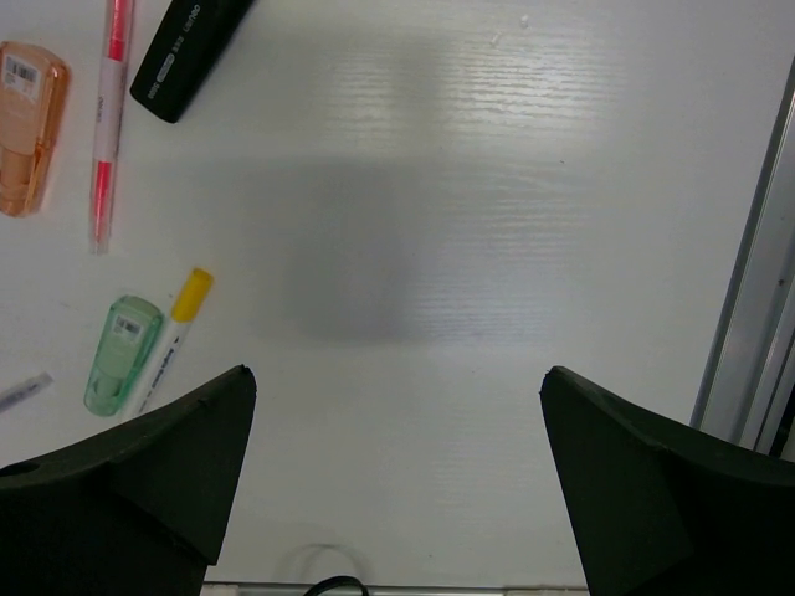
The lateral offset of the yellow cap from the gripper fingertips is 112 millimetres left.
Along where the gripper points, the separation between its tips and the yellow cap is 103 millimetres.
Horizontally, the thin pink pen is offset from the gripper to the left.
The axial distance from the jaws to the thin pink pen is 140 millimetres.
